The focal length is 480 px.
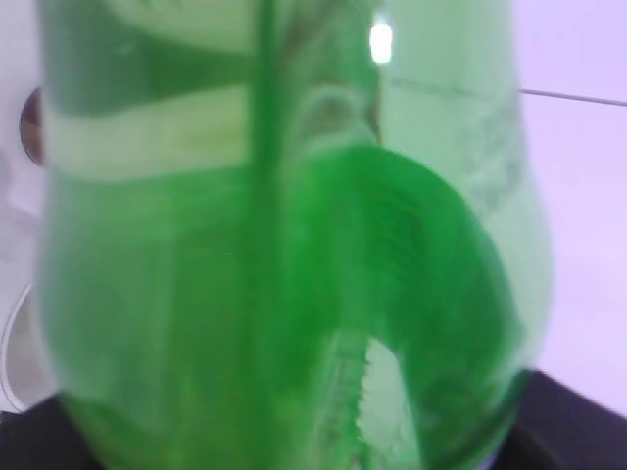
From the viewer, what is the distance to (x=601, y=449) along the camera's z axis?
0.06 metres

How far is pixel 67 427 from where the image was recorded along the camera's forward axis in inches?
2.50

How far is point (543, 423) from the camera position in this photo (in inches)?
2.51

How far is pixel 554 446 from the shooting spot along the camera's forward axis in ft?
0.19

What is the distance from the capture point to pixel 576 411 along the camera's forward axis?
0.07 m

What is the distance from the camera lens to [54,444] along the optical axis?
0.06 metres

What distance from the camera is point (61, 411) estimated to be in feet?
0.22

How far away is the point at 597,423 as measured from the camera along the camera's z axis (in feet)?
0.21

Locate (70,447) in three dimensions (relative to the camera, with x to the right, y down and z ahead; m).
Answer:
(-0.030, 0.028, 0.059)

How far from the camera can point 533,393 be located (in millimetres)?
72
